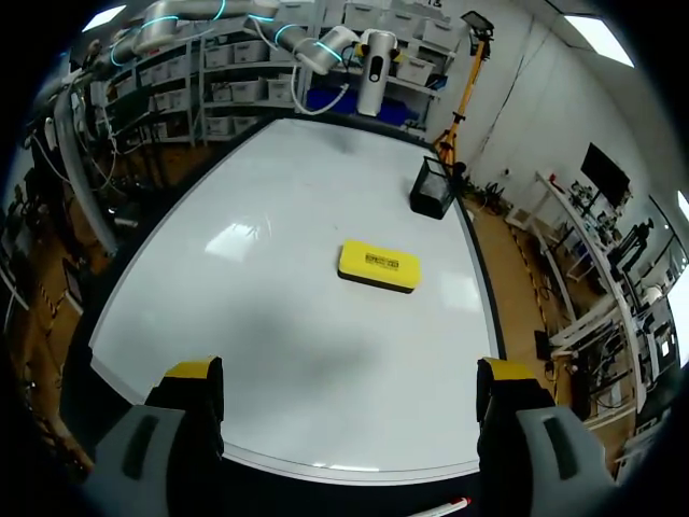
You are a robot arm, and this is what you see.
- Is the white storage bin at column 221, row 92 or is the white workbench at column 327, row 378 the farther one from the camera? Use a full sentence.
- As for the white storage bin at column 221, row 92 and the white workbench at column 327, row 378, the farther away is the white storage bin.
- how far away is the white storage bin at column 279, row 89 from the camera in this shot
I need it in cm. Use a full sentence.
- From the viewpoint of this photo, the white storage bin at column 279, row 89 is 154.4 cm away.
